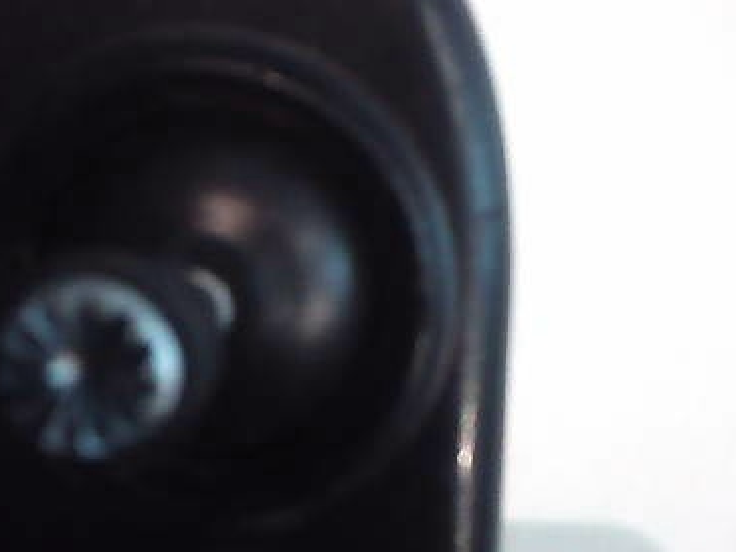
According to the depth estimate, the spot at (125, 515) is 5.9 cm from the camera.
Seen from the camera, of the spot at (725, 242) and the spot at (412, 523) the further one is the spot at (725, 242).
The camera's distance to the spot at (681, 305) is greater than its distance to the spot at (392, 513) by 4.2 cm.
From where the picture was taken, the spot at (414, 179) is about 5.7 cm away.
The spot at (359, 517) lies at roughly 5.9 cm from the camera.
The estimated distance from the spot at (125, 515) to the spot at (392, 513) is 1.8 cm.
